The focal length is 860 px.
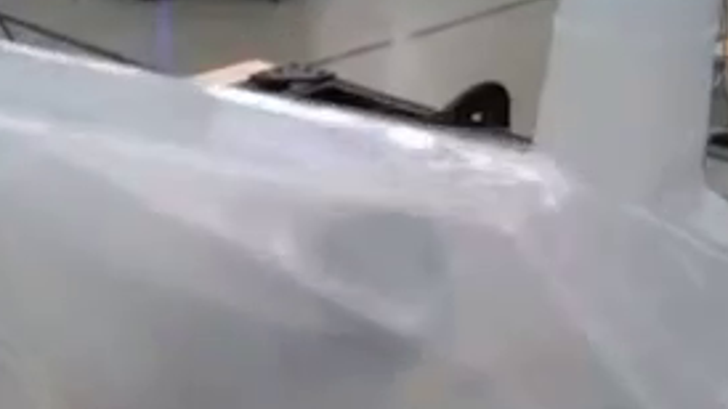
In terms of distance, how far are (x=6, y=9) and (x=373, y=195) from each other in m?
5.661

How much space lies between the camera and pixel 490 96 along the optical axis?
0.754 metres

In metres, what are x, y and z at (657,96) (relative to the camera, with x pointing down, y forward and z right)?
(-0.027, 0.225, 0.074)

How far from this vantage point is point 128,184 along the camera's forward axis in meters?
0.060

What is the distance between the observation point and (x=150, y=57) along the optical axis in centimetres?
417.4

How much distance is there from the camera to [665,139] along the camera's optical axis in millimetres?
230

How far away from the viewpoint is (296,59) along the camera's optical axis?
405.4 centimetres

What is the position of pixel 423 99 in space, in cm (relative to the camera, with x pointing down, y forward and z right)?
(-41.4, 352.2, 23.5)

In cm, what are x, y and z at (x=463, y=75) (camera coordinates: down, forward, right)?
(-54.5, 378.4, 42.2)

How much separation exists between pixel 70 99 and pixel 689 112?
199 mm

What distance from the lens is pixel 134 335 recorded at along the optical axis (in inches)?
2.50

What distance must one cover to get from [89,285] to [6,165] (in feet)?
0.035

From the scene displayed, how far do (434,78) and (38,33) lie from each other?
2.262 m

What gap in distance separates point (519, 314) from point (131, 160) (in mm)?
29

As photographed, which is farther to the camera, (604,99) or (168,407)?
(604,99)

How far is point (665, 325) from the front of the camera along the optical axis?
0.062 m

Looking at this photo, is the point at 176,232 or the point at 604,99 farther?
the point at 604,99

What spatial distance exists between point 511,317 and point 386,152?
0.56 inches

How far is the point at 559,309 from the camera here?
0.192 ft

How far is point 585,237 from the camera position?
0.195 feet

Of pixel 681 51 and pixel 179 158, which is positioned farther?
pixel 681 51
